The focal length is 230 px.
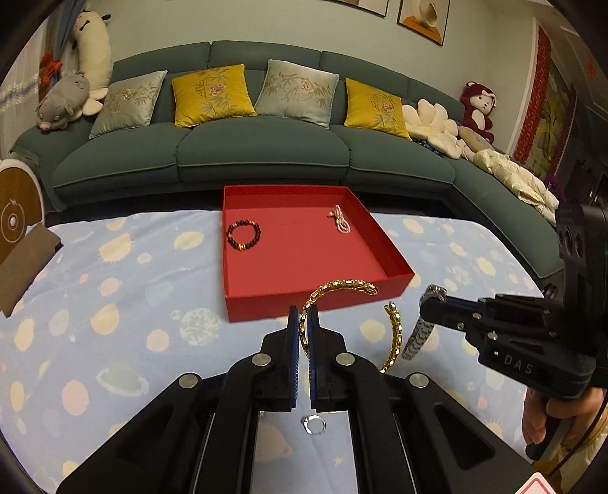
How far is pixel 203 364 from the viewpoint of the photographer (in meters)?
0.21

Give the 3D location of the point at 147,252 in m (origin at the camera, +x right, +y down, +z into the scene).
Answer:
(-0.246, -0.005, 0.308)

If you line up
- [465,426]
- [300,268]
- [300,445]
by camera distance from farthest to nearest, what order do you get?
[300,268], [300,445], [465,426]

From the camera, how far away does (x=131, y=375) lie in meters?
0.18

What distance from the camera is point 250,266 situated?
323mm

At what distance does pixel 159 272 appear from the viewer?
286 mm

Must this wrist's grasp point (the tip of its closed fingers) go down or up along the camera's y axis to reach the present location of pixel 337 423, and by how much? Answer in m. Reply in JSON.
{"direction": "down", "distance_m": 0.131}

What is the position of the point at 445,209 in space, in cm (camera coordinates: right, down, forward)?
(93.5, -30.8, 134.8)

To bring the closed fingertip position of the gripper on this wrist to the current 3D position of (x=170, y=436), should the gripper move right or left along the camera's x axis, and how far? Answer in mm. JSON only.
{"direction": "left", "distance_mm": 36}

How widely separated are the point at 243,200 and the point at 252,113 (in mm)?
904

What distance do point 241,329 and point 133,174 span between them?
0.85 m

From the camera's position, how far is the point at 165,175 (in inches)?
30.18

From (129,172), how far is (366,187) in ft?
3.44

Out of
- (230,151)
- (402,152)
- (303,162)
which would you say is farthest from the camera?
(402,152)

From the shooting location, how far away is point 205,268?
0.31 metres

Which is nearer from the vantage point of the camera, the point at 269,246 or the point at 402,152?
the point at 269,246

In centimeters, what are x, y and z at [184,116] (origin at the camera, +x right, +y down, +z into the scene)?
(-59.0, -67.5, 89.1)

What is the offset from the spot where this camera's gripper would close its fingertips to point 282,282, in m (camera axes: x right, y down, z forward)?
(-0.030, 0.001, 0.182)

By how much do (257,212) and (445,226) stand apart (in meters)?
0.45

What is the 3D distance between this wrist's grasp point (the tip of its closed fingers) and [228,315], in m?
0.15

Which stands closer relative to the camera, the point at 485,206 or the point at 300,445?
the point at 300,445

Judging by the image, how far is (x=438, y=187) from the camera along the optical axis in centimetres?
109.0

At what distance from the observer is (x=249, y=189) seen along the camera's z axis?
0.40m

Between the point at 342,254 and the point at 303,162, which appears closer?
the point at 342,254

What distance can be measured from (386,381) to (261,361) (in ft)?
0.15

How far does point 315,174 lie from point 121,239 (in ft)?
2.54

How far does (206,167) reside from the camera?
788mm
